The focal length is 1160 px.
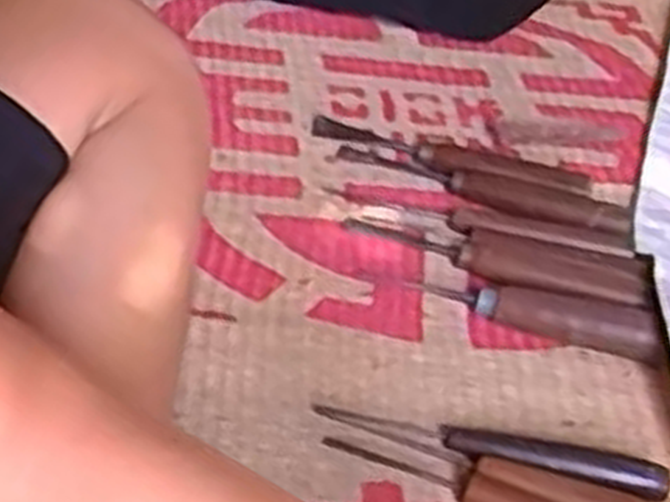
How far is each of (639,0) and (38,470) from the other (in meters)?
0.720

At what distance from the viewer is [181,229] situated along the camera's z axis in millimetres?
477

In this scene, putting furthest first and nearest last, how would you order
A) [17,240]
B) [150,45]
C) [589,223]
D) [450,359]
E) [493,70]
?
[493,70] → [589,223] → [450,359] → [150,45] → [17,240]

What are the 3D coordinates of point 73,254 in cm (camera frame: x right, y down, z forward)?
(-10.3, 0.1, 45.2)

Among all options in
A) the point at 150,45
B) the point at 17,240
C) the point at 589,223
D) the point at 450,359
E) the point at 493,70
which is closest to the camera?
the point at 17,240

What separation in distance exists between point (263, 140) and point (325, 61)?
0.351ft

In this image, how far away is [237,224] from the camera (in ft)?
2.150

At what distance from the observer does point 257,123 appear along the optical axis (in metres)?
0.727

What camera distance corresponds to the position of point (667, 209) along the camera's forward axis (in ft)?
2.327

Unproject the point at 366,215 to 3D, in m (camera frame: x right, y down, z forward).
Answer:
(0.018, -0.021, 0.675)

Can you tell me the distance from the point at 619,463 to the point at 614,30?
42.9 centimetres

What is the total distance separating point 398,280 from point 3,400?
0.361m

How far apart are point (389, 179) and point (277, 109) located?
0.094 m

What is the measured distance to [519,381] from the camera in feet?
1.938

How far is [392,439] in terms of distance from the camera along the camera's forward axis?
557 mm

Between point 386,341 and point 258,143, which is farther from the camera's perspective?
point 258,143

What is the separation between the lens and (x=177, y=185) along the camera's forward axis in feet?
1.606

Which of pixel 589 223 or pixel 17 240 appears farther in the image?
pixel 589 223

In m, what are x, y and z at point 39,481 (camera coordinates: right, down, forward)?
(-0.075, 0.059, 0.292)

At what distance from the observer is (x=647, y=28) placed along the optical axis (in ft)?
2.867

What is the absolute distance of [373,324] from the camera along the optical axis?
0.611 metres

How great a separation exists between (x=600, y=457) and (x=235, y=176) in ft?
0.894

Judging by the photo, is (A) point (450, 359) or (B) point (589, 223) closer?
(A) point (450, 359)
